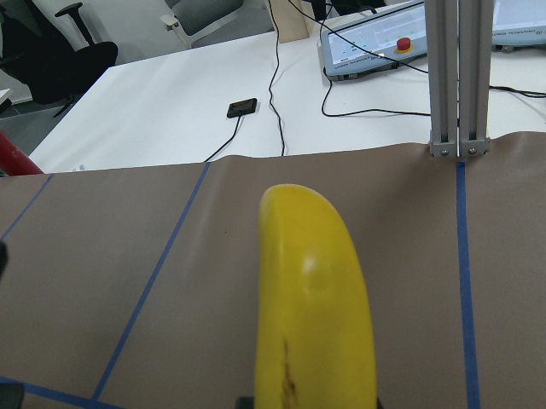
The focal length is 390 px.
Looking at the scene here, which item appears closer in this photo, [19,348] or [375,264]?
[375,264]

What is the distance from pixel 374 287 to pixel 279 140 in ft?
1.580

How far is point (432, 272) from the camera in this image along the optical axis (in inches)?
16.74

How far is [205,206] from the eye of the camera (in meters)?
0.619

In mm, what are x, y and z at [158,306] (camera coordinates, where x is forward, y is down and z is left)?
(520, 137, 152)

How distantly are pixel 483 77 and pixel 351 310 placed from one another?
39.8 centimetres

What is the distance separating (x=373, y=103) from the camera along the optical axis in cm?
82.4

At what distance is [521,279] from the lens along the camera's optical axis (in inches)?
15.32

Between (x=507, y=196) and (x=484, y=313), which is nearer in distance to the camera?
(x=484, y=313)

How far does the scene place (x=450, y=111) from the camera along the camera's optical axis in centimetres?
46.7

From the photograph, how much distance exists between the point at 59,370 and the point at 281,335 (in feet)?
1.638

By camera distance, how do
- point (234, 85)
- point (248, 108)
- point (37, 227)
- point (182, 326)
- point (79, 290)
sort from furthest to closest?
point (234, 85) > point (248, 108) > point (37, 227) > point (79, 290) > point (182, 326)

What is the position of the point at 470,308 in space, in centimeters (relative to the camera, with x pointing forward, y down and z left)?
(38.7, 10.4, -19.4)

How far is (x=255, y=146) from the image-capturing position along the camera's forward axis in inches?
33.87

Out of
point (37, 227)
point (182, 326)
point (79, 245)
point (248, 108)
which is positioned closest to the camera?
point (182, 326)

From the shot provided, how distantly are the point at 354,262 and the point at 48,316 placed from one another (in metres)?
0.579

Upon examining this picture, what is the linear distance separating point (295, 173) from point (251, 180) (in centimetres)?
7.3

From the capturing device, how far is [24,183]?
0.873m

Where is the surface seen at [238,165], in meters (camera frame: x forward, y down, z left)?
(0.658, -0.063, 0.058)

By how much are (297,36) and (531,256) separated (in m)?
0.903

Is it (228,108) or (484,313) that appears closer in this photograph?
(484,313)

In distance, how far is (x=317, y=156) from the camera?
0.608 meters

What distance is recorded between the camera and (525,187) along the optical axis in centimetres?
45.4
